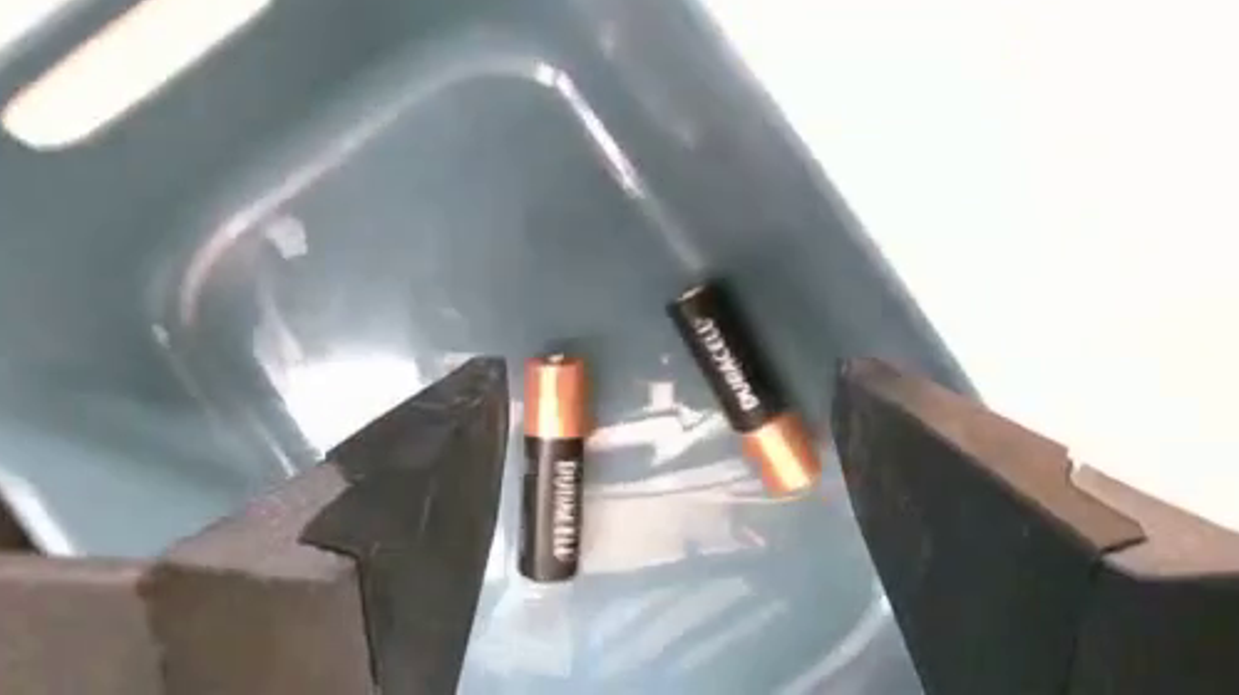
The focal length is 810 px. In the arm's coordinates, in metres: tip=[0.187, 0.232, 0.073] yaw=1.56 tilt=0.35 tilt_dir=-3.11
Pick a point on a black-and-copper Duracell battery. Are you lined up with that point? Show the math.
Black-and-copper Duracell battery: pixel (716, 336)
Spot straight below the gripper: (658, 336)
Error right in the picture ≈ 0.012 m
Error up in the picture ≈ 0.000 m
Picture right, in the arm's axes = (cos(yaw), sin(yaw)) = (cos(1.56), sin(1.56)) = (0.011, 1.000)
Picture up, in the arm's axes = (-sin(yaw), cos(yaw)) = (-1.000, 0.011)
Move = error right * picture right + error up * picture up = 0.012 * (0.011, 1.000) + 0.000 * (-1.000, 0.011) = (0.000, 0.012) m
Goal = tip + move = (0.187, 0.232) + (0.000, 0.012) = (0.187, 0.244) m
Length of the move = sqrt(0.000^2 + 0.012^2) = 0.012 m
Lined up (within 0.02 m)? 0.012 < 0.02, so yes
